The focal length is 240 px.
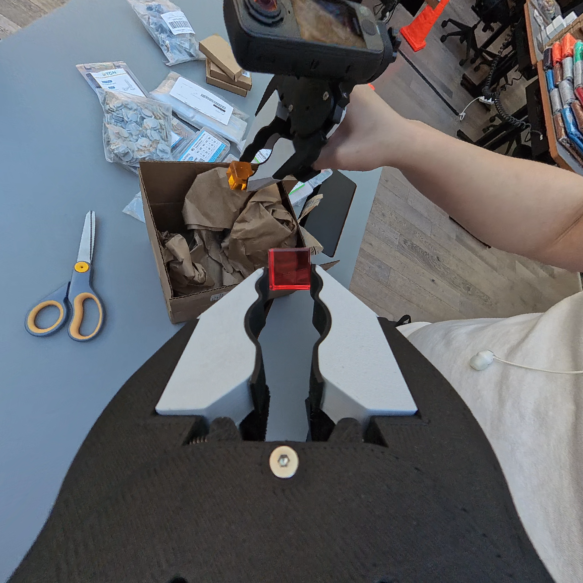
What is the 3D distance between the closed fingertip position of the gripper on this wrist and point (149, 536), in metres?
0.13

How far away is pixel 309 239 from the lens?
438 millimetres

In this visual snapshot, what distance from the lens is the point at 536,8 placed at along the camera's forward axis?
2.49m

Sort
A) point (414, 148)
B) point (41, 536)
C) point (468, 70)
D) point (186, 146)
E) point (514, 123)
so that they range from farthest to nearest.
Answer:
point (468, 70)
point (514, 123)
point (186, 146)
point (414, 148)
point (41, 536)

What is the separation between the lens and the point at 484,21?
118.46 inches

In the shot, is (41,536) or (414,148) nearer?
(41,536)

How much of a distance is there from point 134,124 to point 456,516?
0.58 meters

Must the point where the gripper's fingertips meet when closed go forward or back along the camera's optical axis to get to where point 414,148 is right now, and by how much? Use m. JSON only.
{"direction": "forward", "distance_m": 0.103}

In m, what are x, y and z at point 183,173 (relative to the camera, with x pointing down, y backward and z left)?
(-0.148, -0.306, 0.135)

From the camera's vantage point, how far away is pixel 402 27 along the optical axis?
2.79 metres

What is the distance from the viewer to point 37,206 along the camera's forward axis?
368mm

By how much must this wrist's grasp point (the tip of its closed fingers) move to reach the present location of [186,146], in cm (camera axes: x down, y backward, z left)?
(-26.3, -31.6, 20.0)

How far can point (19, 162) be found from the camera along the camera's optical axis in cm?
37.3

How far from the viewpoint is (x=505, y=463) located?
216mm

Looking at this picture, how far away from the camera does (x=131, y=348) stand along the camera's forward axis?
37.5cm

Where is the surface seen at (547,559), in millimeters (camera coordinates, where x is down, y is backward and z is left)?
(191, -175, -182)

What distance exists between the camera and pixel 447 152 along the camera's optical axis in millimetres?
258

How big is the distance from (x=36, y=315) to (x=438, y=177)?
0.54m

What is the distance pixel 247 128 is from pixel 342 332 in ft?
2.08

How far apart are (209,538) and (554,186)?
0.41 m

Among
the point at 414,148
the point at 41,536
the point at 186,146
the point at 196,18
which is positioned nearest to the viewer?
the point at 41,536

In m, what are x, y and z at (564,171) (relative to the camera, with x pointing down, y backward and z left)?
(-0.133, -0.271, -0.302)

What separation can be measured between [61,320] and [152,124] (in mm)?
352

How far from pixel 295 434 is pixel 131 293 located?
0.37 meters

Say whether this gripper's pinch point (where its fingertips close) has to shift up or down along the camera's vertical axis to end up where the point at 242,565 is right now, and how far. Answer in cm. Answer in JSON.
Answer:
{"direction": "down", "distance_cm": 5.7}

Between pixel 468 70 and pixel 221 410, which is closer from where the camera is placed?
pixel 221 410
